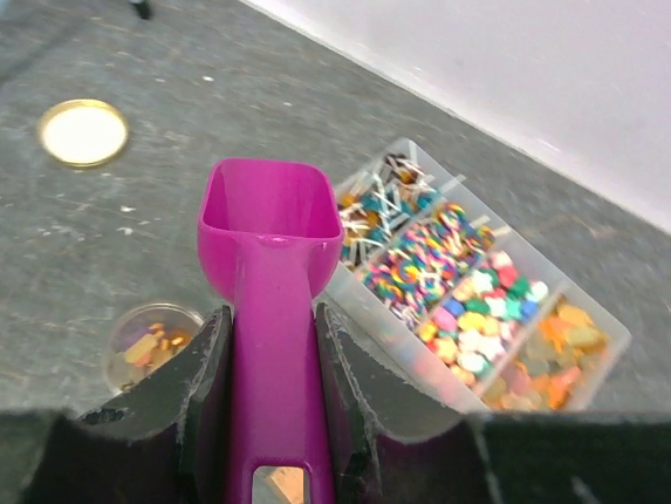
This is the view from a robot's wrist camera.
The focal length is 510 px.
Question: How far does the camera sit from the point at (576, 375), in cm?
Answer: 49.0 cm

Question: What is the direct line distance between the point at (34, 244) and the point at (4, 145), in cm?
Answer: 12.0 cm

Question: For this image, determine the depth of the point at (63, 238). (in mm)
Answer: 442 mm

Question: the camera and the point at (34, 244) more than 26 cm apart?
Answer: yep

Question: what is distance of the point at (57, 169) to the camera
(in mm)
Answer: 473 mm

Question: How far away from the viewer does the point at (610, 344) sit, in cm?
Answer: 50.1 cm

